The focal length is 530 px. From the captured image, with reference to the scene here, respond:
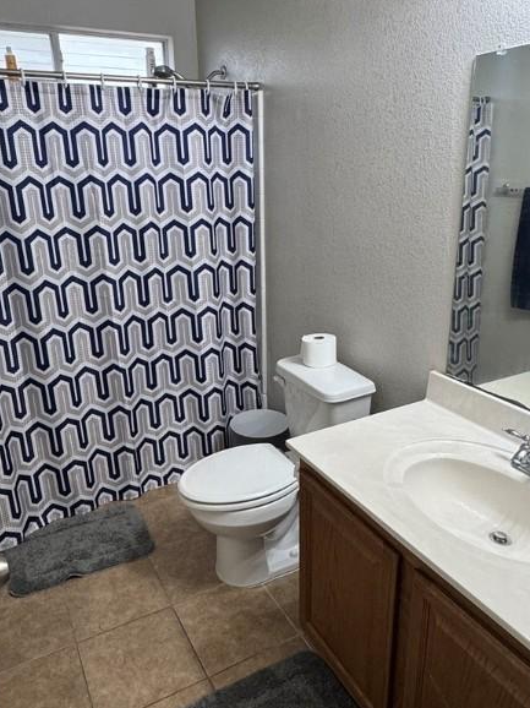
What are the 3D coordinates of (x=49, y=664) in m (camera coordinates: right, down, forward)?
(-0.72, 1.03, 1.78)

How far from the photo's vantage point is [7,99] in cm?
197

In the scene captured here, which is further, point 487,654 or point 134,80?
point 134,80

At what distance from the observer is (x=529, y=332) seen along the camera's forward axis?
1.47 metres

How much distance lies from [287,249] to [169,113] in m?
0.78

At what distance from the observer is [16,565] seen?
2218mm

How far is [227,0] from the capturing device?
2.54m

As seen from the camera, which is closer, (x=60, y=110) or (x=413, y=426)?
(x=413, y=426)

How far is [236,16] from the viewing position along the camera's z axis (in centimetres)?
250

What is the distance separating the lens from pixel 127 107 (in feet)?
7.19

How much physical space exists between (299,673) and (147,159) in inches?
80.5

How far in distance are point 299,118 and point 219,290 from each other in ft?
2.89

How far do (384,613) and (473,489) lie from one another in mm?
410

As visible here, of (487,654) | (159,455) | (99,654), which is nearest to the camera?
(487,654)

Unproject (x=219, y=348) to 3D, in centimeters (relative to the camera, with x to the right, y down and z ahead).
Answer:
(-23, -3, 272)

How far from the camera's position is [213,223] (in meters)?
2.53

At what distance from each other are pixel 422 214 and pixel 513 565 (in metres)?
1.09

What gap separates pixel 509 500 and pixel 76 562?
1698 mm

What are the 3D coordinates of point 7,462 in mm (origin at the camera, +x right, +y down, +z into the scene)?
(-1110, 466, 2296)

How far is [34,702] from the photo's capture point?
1.66 metres

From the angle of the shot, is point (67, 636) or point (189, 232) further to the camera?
point (189, 232)

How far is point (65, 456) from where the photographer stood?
2446 mm

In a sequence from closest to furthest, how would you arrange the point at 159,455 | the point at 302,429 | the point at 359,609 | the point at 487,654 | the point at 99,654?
the point at 487,654
the point at 359,609
the point at 99,654
the point at 302,429
the point at 159,455
